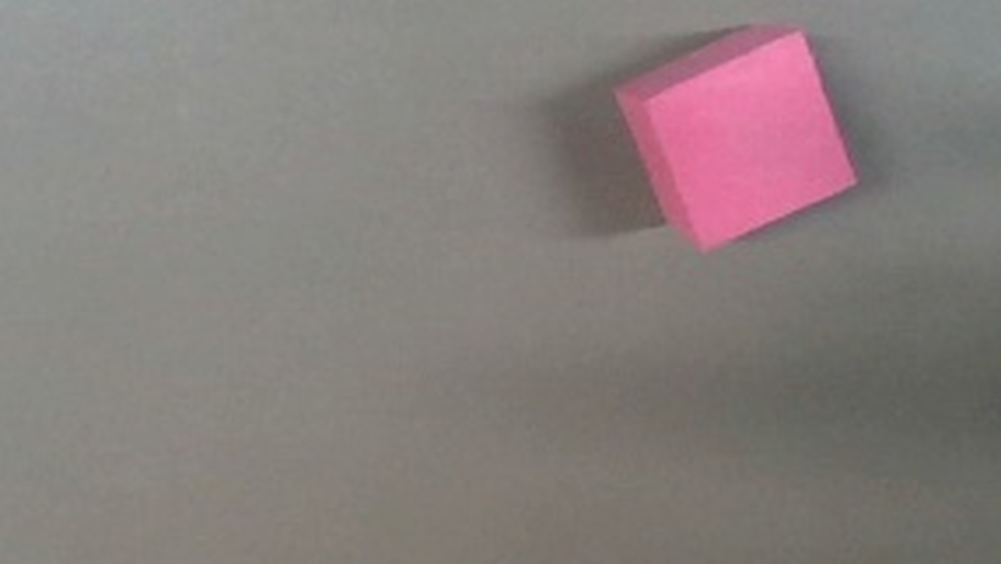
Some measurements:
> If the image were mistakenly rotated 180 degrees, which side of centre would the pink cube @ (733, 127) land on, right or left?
left
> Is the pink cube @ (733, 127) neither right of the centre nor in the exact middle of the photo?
no
